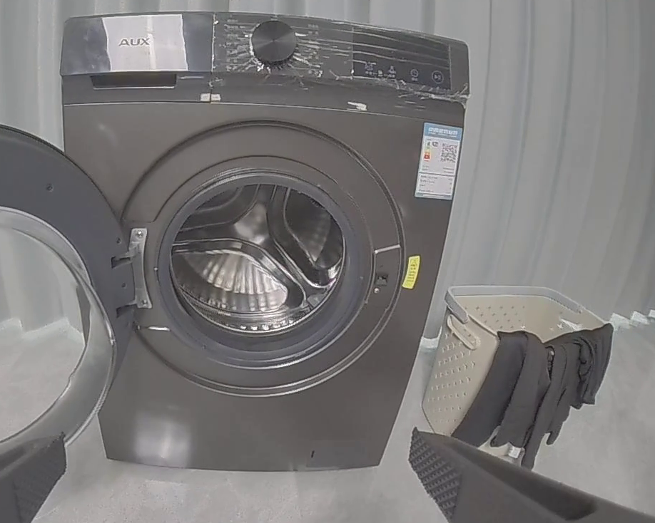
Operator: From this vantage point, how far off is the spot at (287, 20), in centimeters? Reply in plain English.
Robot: The camera sees the spot at (287, 20) at a depth of 43.9 cm.
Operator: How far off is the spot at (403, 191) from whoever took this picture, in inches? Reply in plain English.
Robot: The camera is separated from the spot at (403, 191) by 21.9 in.
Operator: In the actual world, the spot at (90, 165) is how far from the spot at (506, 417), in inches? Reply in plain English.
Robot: The direct distance between the spot at (90, 165) and the spot at (506, 417) works out to 34.3 in.
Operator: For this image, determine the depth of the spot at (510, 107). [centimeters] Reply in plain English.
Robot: The camera is separated from the spot at (510, 107) by 114.5 cm.
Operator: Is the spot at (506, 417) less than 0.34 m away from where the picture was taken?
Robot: no
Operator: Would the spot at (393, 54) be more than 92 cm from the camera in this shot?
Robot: no
